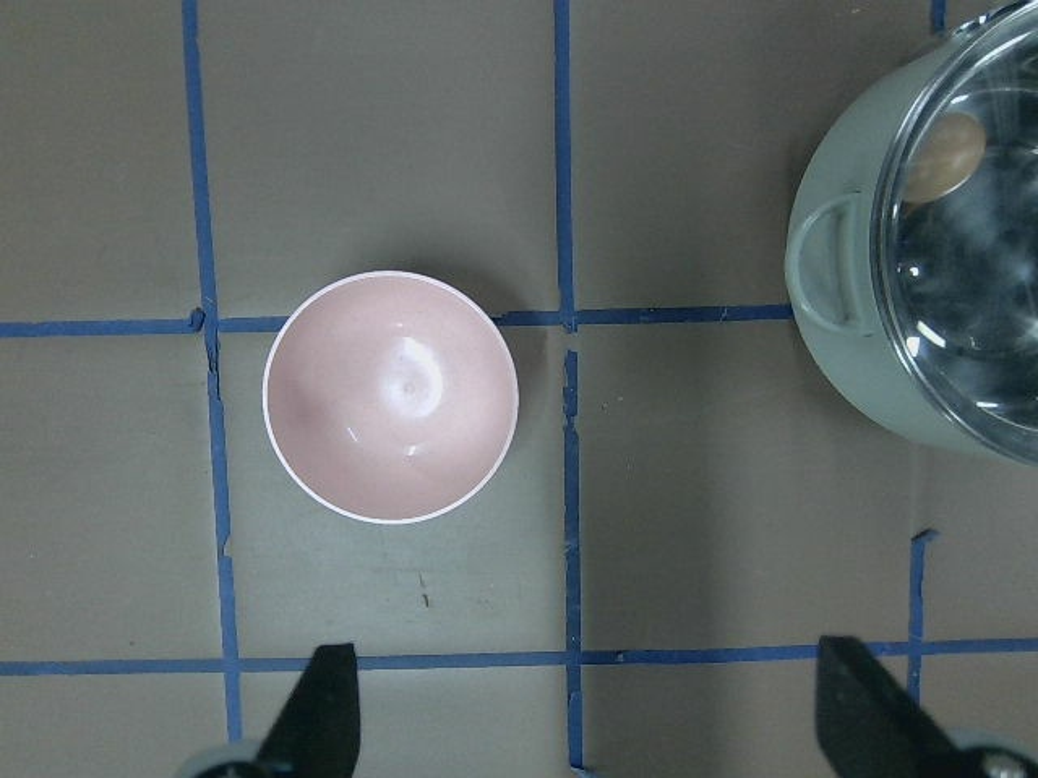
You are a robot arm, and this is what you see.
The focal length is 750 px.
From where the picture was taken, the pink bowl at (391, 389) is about 49.8 centimeters away.
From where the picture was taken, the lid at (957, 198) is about 45.7 centimeters away.
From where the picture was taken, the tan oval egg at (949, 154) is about 42.4 centimeters away.
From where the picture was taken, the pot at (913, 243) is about 46.1 centimeters away.
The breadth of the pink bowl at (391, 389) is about 14.8 centimeters.
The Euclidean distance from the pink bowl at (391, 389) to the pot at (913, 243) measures 34.1 centimeters.
